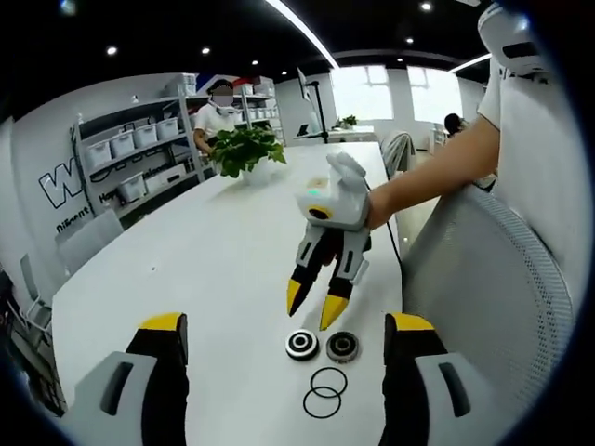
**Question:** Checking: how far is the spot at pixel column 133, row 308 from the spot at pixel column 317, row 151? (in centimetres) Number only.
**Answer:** 155.9

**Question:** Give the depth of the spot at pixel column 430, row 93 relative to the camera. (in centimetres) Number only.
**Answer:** 342.5

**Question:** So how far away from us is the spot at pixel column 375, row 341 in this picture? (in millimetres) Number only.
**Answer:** 219

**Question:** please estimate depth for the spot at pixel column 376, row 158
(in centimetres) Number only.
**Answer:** 106.5

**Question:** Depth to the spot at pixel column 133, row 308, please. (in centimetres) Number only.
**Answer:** 32.1

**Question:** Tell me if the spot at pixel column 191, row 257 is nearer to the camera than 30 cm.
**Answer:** no

